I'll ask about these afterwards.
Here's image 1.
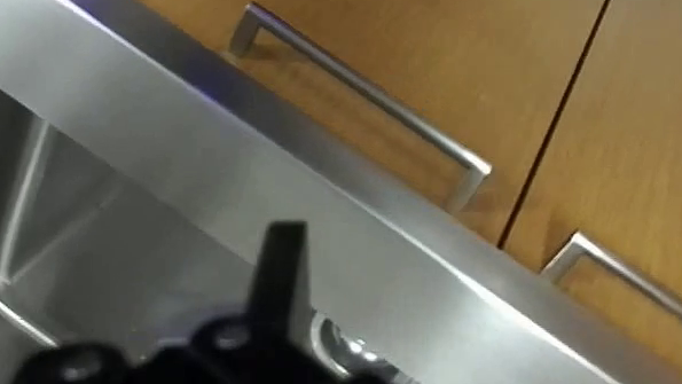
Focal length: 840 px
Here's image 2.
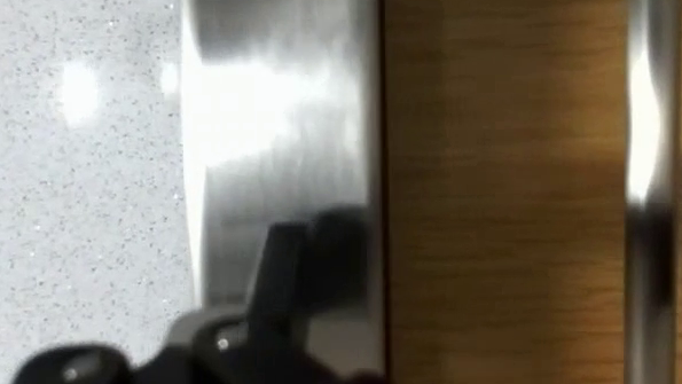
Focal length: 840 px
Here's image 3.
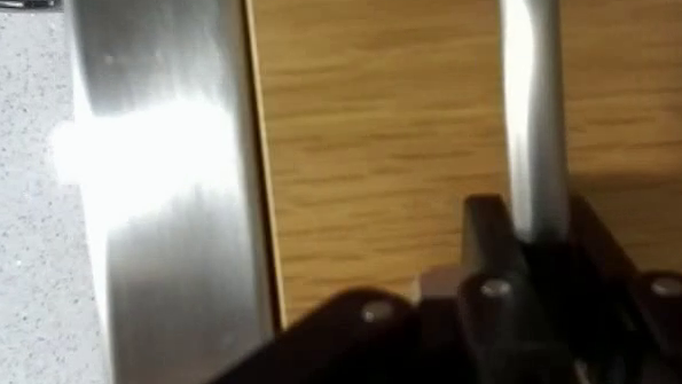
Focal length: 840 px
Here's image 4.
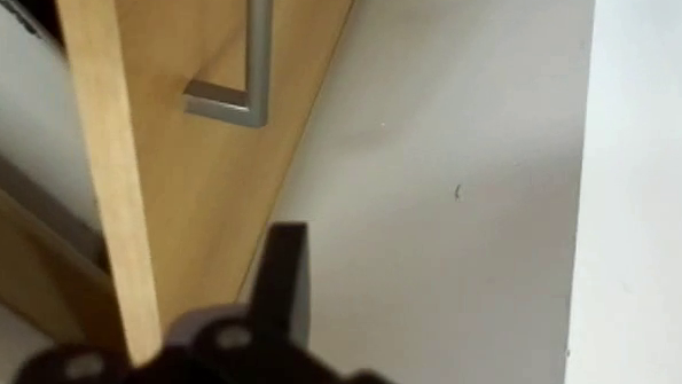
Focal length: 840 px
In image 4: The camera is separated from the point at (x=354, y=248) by 58.5 cm.
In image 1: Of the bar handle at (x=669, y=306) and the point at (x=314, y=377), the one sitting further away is the bar handle at (x=669, y=306).
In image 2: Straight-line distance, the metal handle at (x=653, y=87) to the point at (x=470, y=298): 6.5 cm.
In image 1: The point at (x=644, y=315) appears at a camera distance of 48.5 cm.
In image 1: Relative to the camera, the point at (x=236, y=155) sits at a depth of 43.3 cm.
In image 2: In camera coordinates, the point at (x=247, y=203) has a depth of 16.0 cm.
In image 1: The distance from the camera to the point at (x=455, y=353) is 43.2 cm.
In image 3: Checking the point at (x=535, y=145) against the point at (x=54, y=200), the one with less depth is the point at (x=535, y=145).
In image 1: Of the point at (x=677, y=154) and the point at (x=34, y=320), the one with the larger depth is the point at (x=34, y=320).
